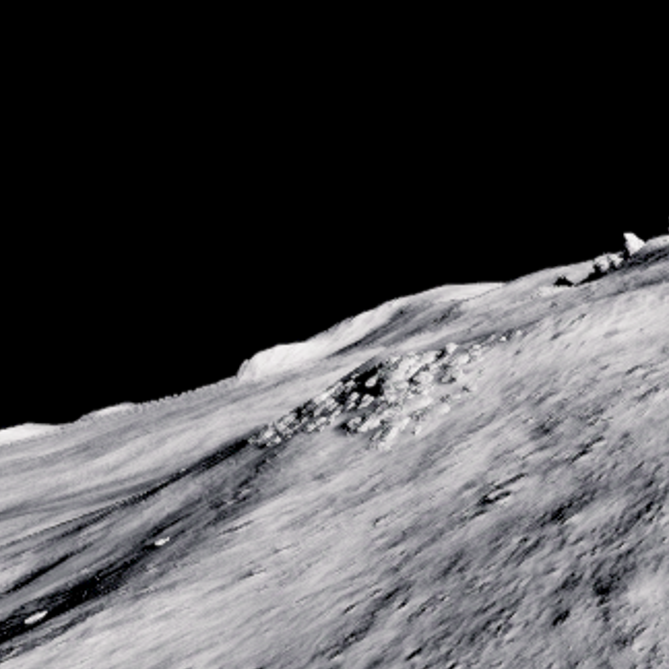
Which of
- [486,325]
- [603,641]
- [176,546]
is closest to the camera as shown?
[603,641]

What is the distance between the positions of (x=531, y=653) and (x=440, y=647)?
212cm

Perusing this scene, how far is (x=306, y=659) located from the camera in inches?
592

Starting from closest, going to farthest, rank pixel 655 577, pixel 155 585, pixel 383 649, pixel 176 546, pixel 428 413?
pixel 655 577 < pixel 383 649 < pixel 155 585 < pixel 176 546 < pixel 428 413

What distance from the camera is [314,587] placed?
1867 cm

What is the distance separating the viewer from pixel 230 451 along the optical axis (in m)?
46.6

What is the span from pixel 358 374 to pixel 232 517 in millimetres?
18591

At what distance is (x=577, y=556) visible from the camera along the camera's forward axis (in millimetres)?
14749

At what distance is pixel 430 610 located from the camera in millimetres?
15001

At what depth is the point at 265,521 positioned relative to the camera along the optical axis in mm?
25876

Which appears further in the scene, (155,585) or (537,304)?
(537,304)

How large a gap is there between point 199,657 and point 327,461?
557 inches

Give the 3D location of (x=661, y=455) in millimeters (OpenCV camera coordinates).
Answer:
(9594, 3584, 18031)

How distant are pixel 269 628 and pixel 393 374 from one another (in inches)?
806

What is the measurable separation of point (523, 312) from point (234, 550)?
34728 mm

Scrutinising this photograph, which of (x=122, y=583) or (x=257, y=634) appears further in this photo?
(x=122, y=583)

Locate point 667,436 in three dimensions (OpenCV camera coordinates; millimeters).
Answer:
(10298, 3203, 19019)

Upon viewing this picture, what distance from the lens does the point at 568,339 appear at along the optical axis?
31740 mm

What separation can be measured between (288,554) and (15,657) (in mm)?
8700

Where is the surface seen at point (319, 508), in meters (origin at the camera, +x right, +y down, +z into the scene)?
(-0.48, 6.82, 25.08)

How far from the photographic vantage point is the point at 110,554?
1256 inches

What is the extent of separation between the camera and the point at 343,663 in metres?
14.3

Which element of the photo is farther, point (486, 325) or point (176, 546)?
point (486, 325)
